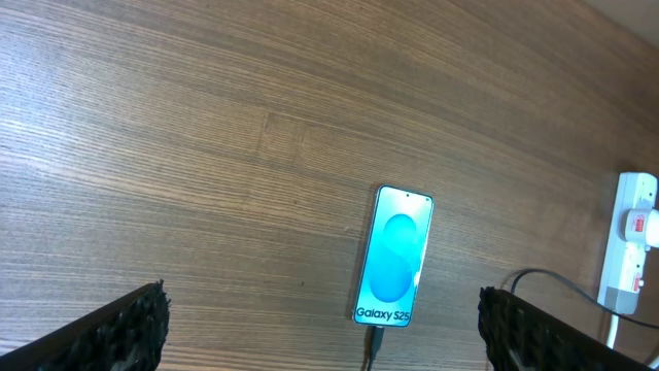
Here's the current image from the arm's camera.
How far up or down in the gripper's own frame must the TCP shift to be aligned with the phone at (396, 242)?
You'd move 13.8 cm down.

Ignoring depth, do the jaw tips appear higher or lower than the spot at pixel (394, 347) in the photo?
The jaw tips are higher in the photo.

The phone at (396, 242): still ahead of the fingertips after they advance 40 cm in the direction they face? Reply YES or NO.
NO.

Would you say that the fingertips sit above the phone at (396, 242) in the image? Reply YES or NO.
NO.

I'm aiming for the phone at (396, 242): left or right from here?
Right, no doubt.

